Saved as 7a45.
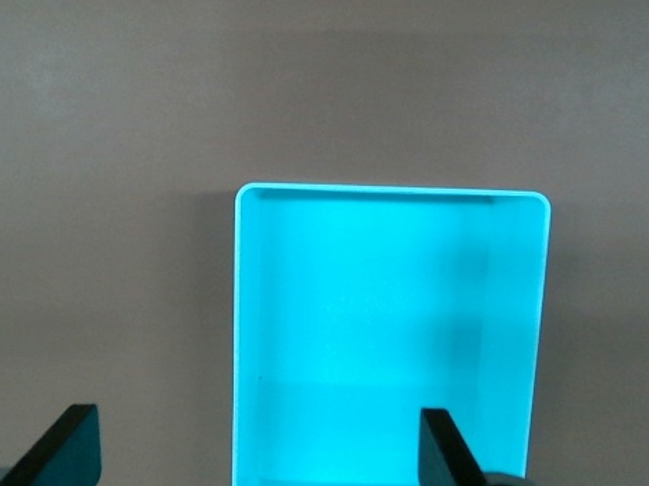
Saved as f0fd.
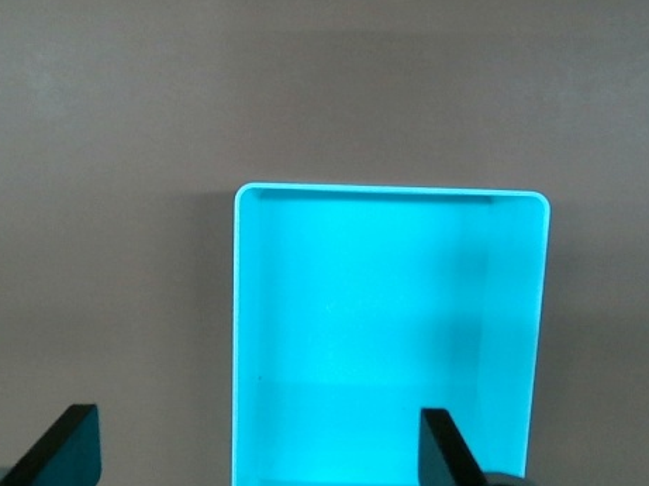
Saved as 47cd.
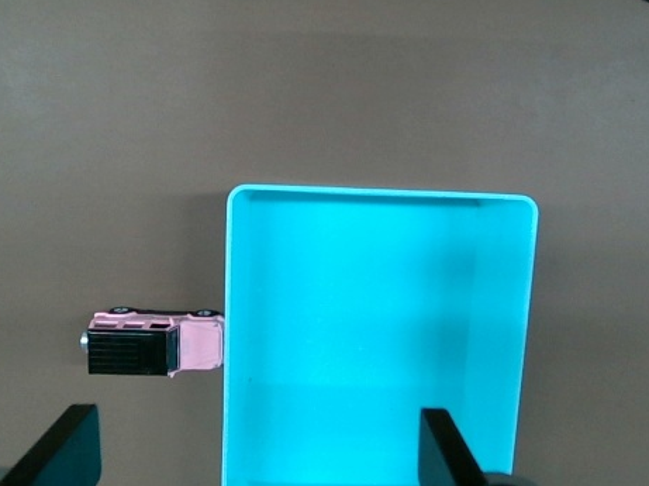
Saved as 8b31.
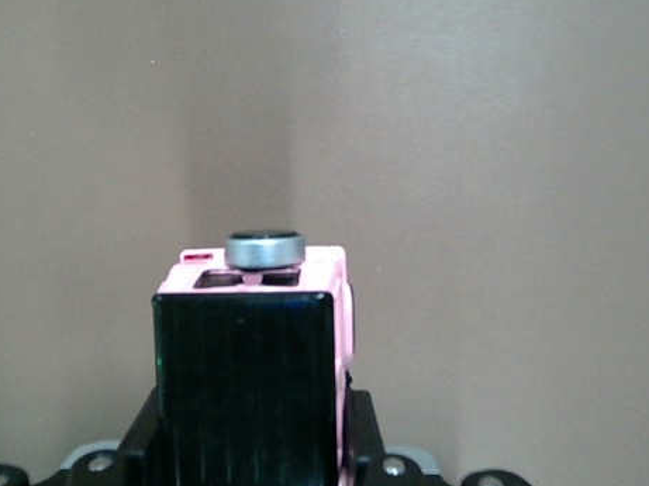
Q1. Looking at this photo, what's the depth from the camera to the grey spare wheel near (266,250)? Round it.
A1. 14 cm

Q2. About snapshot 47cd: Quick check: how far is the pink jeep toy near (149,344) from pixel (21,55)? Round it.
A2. 29 cm

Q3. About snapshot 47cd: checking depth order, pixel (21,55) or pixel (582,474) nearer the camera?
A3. pixel (21,55)

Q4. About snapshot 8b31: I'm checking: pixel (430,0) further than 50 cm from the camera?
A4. nope

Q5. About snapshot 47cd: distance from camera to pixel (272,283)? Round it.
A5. 53 cm

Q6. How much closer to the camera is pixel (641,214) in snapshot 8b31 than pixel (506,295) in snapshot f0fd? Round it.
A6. 20 cm

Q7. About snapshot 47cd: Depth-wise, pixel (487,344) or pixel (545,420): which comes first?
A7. pixel (487,344)

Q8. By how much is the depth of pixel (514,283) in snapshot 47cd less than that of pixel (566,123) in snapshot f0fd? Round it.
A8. 7 cm

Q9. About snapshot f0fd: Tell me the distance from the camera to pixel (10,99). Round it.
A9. 49 cm

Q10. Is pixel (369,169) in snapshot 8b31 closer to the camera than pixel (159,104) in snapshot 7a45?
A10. yep

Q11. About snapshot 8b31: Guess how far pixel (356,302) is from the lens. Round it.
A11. 30 cm

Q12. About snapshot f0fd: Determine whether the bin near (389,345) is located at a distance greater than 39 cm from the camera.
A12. yep

